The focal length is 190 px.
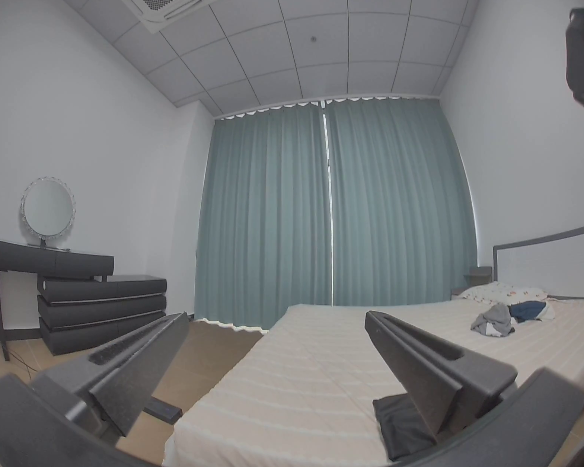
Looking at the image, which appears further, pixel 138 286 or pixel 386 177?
pixel 386 177

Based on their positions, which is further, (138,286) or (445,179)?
(445,179)

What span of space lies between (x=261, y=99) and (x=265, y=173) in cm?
110.9

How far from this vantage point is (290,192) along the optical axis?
2.16 metres

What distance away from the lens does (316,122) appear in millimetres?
2245

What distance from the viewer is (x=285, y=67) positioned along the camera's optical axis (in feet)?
5.77

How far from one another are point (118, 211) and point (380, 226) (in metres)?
2.72

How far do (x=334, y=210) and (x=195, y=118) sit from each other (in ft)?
7.07

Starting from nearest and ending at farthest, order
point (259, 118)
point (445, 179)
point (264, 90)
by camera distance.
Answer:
point (445, 179), point (264, 90), point (259, 118)

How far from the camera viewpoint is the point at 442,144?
1909 mm

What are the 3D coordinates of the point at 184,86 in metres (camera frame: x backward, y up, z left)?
(-1.850, 1.897, 1.365)

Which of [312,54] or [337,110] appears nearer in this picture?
[312,54]

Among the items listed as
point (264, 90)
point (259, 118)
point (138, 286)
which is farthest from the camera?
point (259, 118)

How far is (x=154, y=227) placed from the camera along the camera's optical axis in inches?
75.68

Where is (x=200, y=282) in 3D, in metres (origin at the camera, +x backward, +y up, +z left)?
(-2.213, -0.619, 1.122)

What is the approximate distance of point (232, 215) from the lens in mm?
2272

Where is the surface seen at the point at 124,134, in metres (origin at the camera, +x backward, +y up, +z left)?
(-1.460, 1.049, 1.789)

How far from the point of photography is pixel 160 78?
5.331 feet

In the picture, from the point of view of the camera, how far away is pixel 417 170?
6.348ft

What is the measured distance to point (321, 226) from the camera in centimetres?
204.3

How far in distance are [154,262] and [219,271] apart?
2.534 feet

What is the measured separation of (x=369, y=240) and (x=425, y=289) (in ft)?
2.63

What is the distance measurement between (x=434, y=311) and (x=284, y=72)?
2.77 metres
